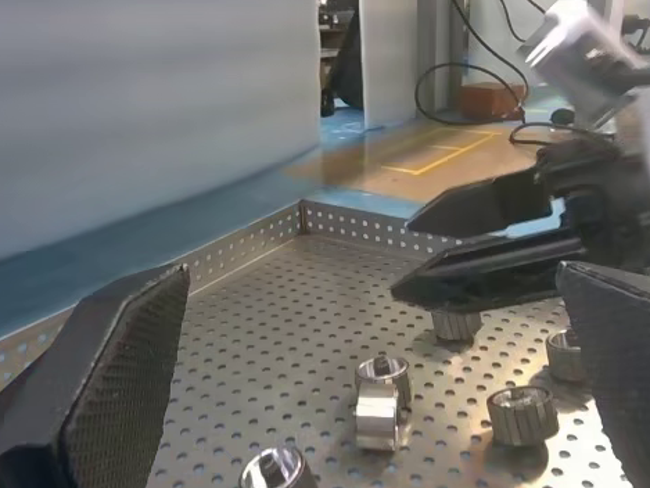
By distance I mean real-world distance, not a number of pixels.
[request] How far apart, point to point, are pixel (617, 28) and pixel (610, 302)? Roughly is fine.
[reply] approximately 98 centimetres
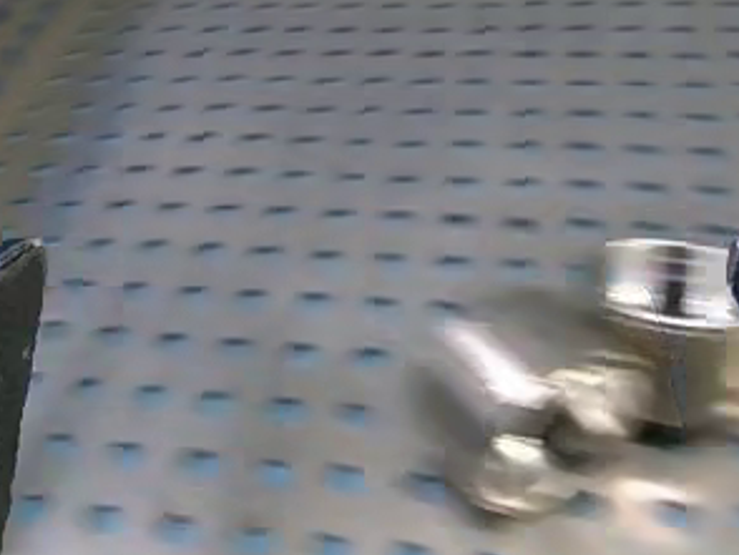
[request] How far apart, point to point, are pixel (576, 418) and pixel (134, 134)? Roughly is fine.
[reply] approximately 15 centimetres
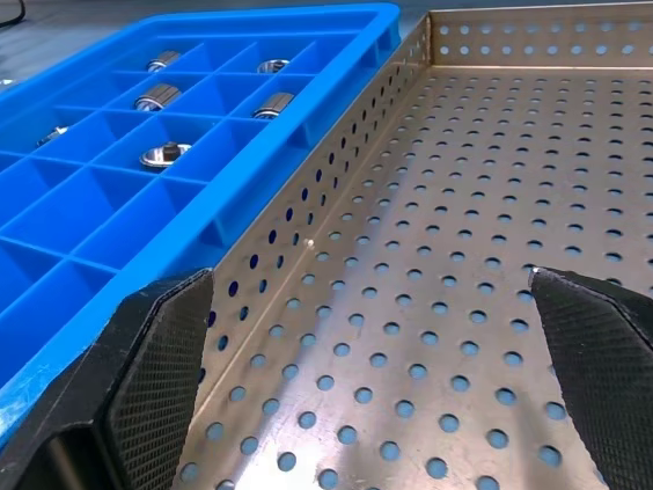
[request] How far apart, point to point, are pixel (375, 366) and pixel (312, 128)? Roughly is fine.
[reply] approximately 11 centimetres
